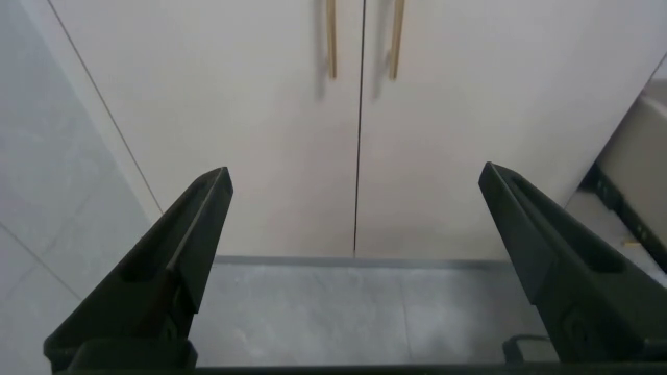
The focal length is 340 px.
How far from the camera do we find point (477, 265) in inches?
33.99

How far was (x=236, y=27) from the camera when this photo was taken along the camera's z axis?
16.37 inches

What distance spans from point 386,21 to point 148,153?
0.430 metres

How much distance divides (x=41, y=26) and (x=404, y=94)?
1.565ft

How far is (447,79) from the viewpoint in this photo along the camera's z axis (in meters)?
0.451

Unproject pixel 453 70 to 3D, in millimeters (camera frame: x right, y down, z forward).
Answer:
(162, -161, 441)

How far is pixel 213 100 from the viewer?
0.491m

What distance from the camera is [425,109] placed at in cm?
48.6

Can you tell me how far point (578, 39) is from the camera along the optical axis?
0.406 meters

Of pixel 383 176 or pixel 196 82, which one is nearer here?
pixel 196 82

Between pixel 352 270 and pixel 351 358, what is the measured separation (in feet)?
0.719

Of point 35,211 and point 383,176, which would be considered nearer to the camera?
point 35,211

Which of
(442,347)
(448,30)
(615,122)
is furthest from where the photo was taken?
(442,347)

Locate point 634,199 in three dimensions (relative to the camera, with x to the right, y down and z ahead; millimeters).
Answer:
(440, 8, 484)

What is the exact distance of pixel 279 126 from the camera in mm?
519

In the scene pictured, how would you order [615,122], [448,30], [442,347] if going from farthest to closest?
[442,347] → [615,122] → [448,30]

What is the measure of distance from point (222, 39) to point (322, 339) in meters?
0.627

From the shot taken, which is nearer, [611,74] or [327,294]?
[611,74]

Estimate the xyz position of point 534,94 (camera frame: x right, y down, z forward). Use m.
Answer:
(0.280, -0.136, 0.461)

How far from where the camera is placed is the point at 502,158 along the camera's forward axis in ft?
1.791

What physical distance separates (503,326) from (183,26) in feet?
2.758

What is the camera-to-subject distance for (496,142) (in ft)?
1.711

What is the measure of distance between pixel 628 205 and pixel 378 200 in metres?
0.376
